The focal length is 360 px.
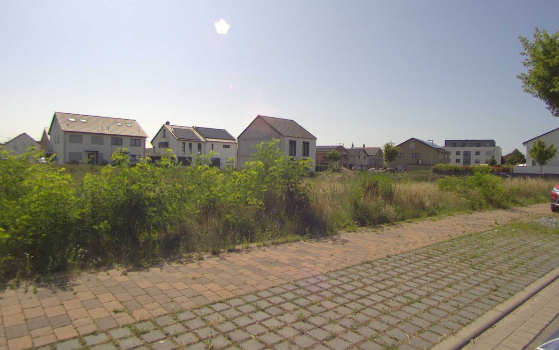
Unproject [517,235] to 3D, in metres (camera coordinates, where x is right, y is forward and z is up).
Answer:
(5.13, 8.12, -1.25)

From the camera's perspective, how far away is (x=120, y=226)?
231 inches

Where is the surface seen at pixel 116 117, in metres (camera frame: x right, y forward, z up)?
(-31.91, 68.64, 10.73)

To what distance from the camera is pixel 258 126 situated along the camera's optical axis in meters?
60.9

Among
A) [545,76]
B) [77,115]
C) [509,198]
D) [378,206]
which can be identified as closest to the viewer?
[378,206]

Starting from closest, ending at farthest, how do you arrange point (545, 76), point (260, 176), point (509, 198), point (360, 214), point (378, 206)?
1. point (260, 176)
2. point (360, 214)
3. point (378, 206)
4. point (545, 76)
5. point (509, 198)

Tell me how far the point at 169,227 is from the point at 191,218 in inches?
17.6

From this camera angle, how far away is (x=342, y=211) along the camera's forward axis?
8561mm

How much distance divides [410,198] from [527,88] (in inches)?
193

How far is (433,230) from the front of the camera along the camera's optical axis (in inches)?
323

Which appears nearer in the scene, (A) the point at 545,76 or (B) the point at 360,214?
(B) the point at 360,214

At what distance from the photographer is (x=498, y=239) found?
7.61 m

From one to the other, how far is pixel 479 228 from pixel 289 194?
4.58 meters

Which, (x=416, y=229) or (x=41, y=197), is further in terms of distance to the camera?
(x=416, y=229)

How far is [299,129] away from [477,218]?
5236 cm

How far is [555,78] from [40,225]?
41.4 feet

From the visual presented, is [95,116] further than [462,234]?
Yes

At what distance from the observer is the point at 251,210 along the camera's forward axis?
7144mm

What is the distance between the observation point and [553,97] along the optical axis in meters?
10.9

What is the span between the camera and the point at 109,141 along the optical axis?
62167mm

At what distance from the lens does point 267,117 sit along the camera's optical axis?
61000 mm

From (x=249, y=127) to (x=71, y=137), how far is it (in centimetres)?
2988

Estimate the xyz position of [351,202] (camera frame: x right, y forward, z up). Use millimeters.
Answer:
(1770, 9065, -667)
